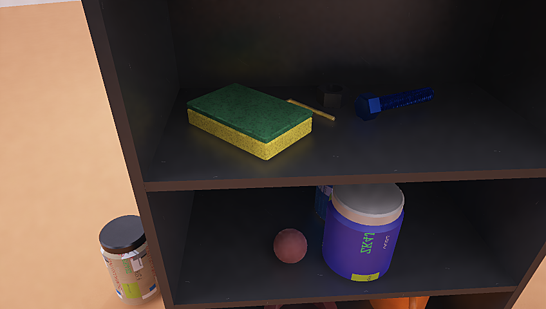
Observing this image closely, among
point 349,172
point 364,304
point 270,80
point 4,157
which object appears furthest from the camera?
point 4,157

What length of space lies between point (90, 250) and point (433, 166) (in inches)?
24.17

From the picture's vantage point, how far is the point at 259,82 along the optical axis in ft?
1.446

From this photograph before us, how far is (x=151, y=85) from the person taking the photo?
12.28 inches

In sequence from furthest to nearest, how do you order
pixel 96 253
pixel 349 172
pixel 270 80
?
pixel 96 253 > pixel 270 80 > pixel 349 172

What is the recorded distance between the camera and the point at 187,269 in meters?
0.409

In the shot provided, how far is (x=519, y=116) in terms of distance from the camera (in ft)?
1.253

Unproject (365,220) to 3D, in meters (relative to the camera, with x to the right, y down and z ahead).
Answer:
(0.091, 0.065, 0.345)

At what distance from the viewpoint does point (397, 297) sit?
15.38 inches

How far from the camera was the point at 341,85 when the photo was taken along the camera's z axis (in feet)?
1.332

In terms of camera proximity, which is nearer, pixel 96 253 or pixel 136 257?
pixel 136 257

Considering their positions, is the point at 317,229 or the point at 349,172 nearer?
the point at 349,172

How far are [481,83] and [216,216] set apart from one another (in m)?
0.385

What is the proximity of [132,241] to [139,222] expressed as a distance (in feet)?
0.121

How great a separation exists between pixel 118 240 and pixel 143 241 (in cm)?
3.4

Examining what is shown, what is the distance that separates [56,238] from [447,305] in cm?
69.9

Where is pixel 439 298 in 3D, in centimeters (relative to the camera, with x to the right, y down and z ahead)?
(26.6, 23.0, 56.3)

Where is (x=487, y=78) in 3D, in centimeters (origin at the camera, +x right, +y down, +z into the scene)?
(26.4, -9.3, 43.4)

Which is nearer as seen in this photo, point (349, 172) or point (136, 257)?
point (349, 172)

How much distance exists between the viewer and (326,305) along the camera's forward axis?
526 mm

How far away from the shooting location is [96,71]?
4.652ft

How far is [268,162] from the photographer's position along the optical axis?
1.000 feet

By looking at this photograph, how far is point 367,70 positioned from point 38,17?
8.075 ft
